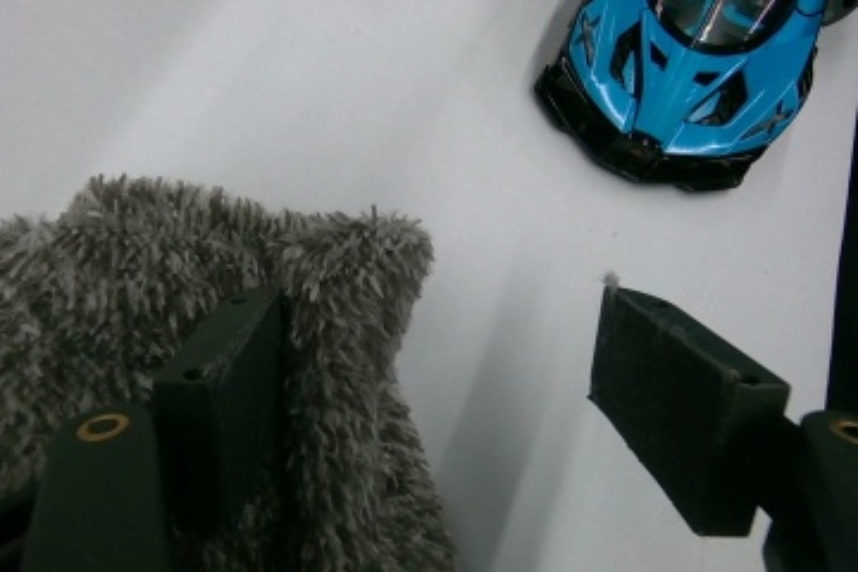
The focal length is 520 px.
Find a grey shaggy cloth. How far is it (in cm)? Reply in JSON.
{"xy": [46, 308], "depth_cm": 9.2}
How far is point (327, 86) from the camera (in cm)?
16.0
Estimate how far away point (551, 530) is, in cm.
12.8
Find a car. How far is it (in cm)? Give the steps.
Location: (675, 84)
Opposite edges: (537, 95), (806, 95)
Apparent span = 806 - 537 = 269 px
Physical span ≈ 7.5 cm
Distance = focal length * physical span / apparent span = 520 * 7.5 / 269 = 14.5 cm
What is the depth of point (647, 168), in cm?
15.2
